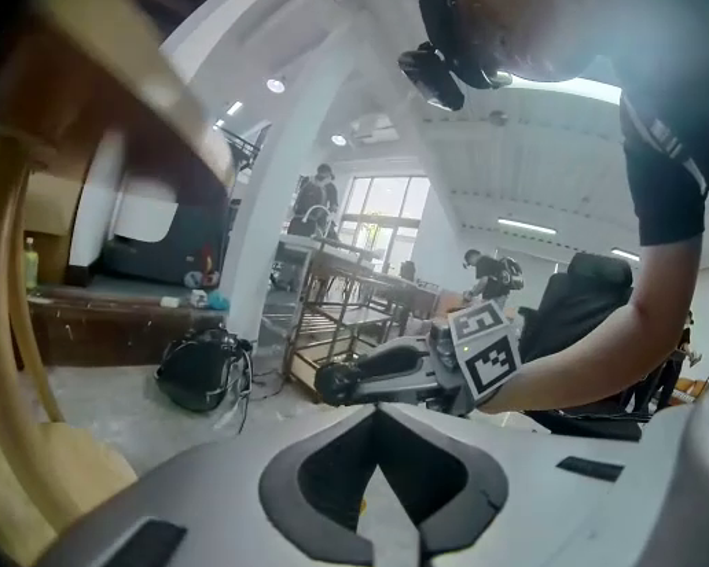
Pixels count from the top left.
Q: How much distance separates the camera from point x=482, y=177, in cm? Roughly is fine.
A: It's about 296 centimeters away.
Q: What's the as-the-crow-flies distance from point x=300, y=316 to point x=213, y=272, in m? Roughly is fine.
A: roughly 0.79 meters
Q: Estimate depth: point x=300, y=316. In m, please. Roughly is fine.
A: Somewhere near 1.05 meters.
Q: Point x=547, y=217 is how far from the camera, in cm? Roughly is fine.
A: 290 centimeters.
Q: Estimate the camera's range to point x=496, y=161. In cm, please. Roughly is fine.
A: Somewhere near 244 centimeters.
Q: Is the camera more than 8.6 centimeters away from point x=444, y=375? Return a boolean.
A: true
